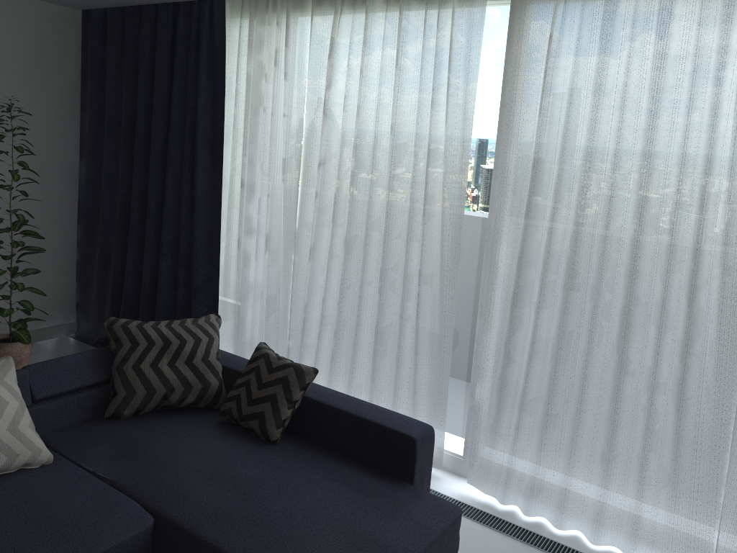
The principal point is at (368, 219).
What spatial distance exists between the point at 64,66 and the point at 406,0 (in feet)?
9.50

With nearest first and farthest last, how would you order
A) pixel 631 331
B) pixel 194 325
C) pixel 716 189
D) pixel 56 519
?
pixel 56 519 → pixel 716 189 → pixel 631 331 → pixel 194 325

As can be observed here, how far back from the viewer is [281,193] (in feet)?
13.0

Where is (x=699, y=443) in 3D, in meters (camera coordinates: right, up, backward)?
(1.38, -0.93, -2.65)

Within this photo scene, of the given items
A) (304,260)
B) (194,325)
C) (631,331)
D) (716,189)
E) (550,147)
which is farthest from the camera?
(304,260)

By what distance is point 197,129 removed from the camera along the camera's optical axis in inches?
165

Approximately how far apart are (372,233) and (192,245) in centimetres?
148

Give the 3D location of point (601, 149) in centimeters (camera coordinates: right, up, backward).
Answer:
(103, 31, -280)

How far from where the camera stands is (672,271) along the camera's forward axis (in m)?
2.65

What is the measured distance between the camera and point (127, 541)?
2224mm

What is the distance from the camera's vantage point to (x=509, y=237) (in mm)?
3072

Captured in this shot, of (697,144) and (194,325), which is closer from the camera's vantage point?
(697,144)

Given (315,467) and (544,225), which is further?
(544,225)

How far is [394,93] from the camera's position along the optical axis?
338 centimetres

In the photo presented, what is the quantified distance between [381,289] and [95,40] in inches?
118

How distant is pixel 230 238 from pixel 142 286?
874mm

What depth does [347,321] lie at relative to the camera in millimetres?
3703

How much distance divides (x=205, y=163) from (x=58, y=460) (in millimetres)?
2087

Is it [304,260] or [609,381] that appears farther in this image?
[304,260]

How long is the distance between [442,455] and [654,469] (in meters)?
1.07

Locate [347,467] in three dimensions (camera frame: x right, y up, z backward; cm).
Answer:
(-9, -108, -277)

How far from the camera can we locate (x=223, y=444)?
284 cm

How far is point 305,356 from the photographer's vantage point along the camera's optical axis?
152 inches
